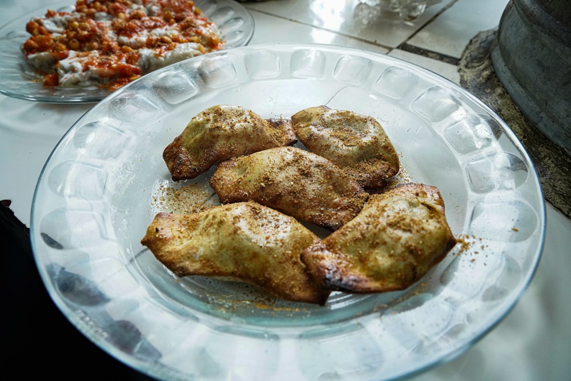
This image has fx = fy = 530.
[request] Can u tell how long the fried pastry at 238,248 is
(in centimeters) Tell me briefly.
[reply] Somewhere around 10.0 cm.
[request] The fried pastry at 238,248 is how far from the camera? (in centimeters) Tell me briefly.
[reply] Maybe 27.4 cm.
